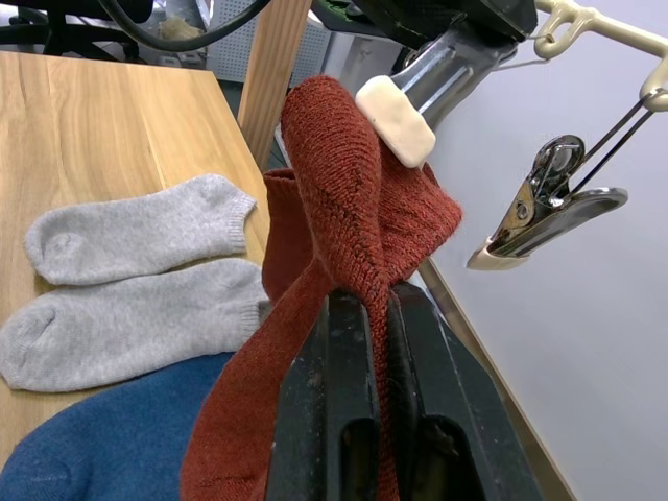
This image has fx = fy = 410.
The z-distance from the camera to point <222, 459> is 4.7 inches.
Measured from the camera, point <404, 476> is 2.6 inches away.
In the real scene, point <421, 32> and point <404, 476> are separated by 5.4 inches, point to point.
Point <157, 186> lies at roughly 15.3 inches from the camera.
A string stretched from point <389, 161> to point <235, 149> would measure 15.1 inches.
